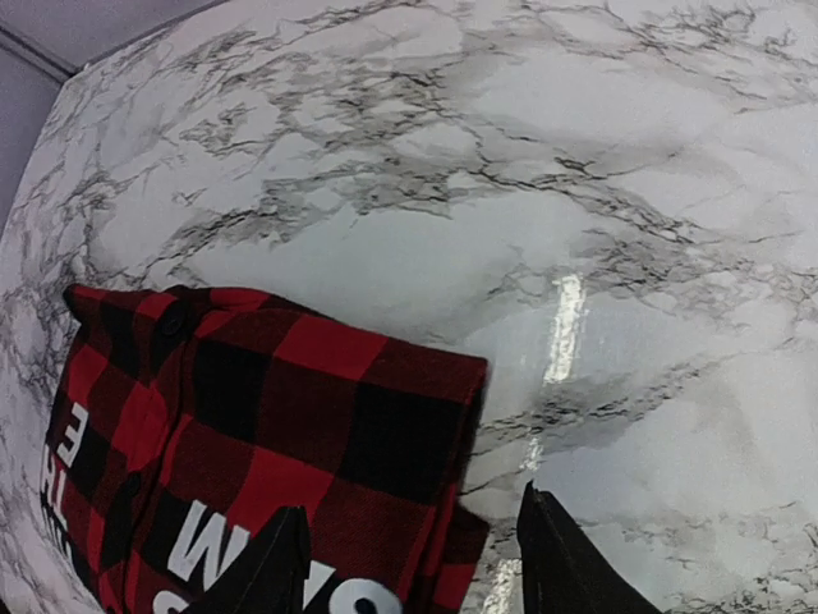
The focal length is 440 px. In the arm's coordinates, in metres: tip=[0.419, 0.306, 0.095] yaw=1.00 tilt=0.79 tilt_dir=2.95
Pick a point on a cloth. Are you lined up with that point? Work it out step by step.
Cloth: pixel (214, 408)
Going straight down, the gripper lands at: (473, 480)
Gap right in the picture: about -0.102 m
Gap up in the picture: about 0.029 m
Picture right, in the arm's axes = (cos(yaw), sin(yaw)) = (cos(1.00), sin(1.00)) = (0.540, 0.841)
Picture up, in the arm's axes = (-sin(yaw), cos(yaw)) = (-0.841, 0.540)
Move = gap right * picture right + gap up * picture up = -0.102 * (0.540, 0.841) + 0.029 * (-0.841, 0.540) = (-0.079, -0.070) m
New position = tip + move = (0.419, 0.306) + (-0.079, -0.070) = (0.340, 0.236) m
Distance to move = sqrt((-0.079)^2 + (-0.070)^2) = 0.106 m
Lined up (within 0.02 m)? 0.106 >= 0.02, so no
